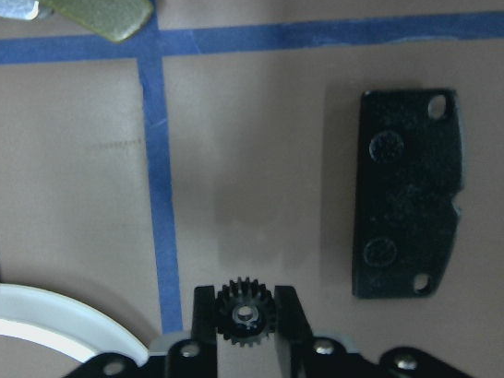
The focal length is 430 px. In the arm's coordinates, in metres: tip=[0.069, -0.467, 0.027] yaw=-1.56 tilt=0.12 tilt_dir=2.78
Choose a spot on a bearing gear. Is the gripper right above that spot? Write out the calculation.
Bearing gear: pixel (246, 309)
Going straight down, the gripper lands at: (244, 311)
Gap right in the image ≈ 0.001 m
Gap up in the image ≈ 0.003 m
Image right, in the arm's axes = (cos(yaw), sin(yaw)) = (cos(-1.56), sin(-1.56)) = (0.011, -1.000)
Image up, in the arm's axes = (-sin(yaw), cos(yaw)) = (1.000, 0.011)
Move = gap right × image right + gap up × image up = 0.001 × (0.011, -1.000) + 0.003 × (1.000, 0.011) = (0.003, -0.001) m
Goal = tip + move = (0.069, -0.467) + (0.003, -0.001) = (0.072, -0.468) m
Length of the move = √(0.003² + (-0.001)²) = 0.003 m
Lined up (within 0.02 m)? 0.003 < 0.02, so yes
